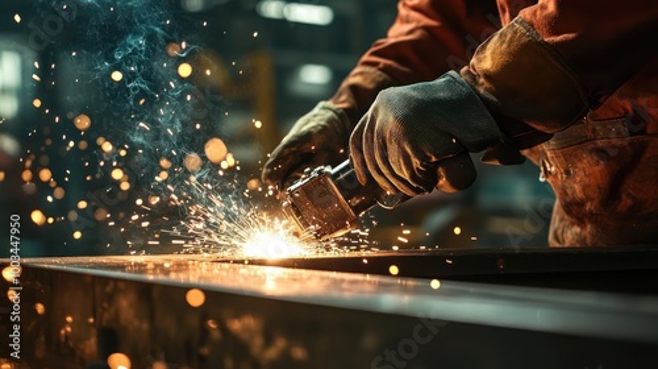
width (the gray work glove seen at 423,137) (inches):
5.2
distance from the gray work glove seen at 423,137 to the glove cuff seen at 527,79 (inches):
4.2
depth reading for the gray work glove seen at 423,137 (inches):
44.3
